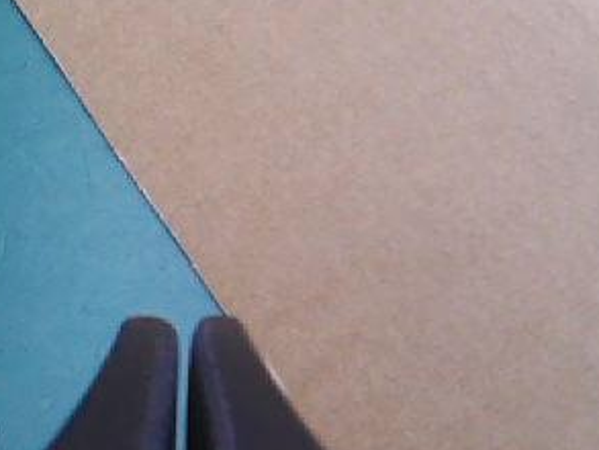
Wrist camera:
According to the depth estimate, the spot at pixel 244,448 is 9.1 cm from the camera.
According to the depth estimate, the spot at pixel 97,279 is 22.1 cm from the camera.
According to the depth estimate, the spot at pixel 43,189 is 22.8 cm from the camera.
